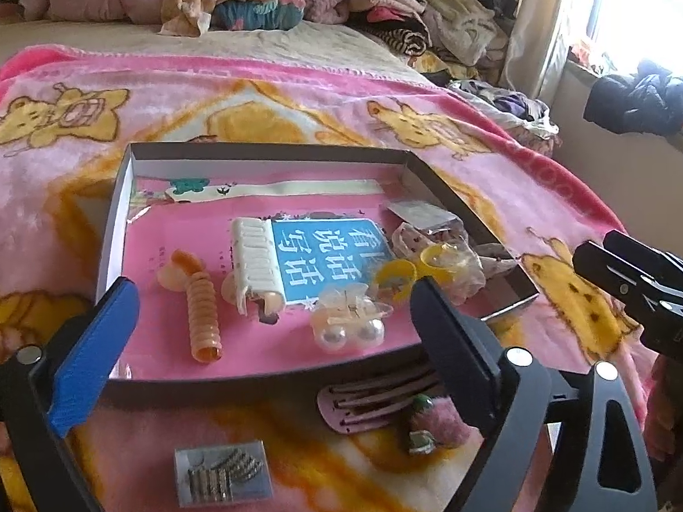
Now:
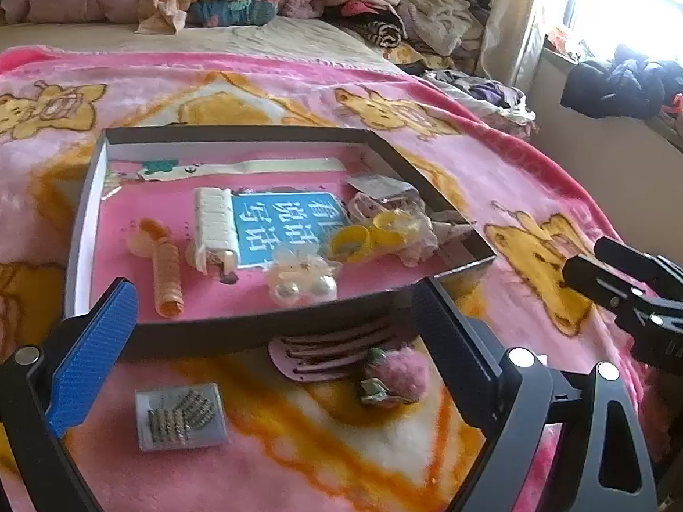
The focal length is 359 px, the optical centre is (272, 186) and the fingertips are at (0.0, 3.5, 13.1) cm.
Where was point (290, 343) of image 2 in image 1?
[337, 392]
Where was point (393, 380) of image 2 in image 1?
[441, 431]
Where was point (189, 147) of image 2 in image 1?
[220, 165]
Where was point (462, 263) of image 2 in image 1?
[508, 302]
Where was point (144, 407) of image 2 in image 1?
[184, 465]
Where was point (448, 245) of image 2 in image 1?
[492, 281]
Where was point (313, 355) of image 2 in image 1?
[360, 404]
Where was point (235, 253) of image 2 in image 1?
[280, 295]
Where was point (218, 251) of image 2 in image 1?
[261, 292]
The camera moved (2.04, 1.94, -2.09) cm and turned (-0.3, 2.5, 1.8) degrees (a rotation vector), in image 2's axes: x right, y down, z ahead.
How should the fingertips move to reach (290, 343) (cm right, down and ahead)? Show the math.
Match in image 1: (337, 392)
Lens distortion: too large to triangulate
Estimated depth ~ 19.0 cm
Right of the camera ~ 1.1 cm
Down from the camera ~ 8.9 cm
From the fingertips = (right, down, depth) - fingertips = (1.1, 8.9, 19.0) - (0.0, 3.5, 13.1) = (1.1, 5.4, 5.9) cm
Is that point where the fingertips would close? no
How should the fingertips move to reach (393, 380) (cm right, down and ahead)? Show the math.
Match in image 1: (441, 431)
Lens distortion: too large to triangulate
Estimated depth ~ 16.3 cm
Right of the camera ~ 6.5 cm
Down from the camera ~ 10.4 cm
From the fingertips = (right, down, depth) - fingertips = (6.5, 10.4, 16.3) - (0.0, 3.5, 13.1) = (6.5, 6.9, 3.2) cm
Is that point where the fingertips would close? no
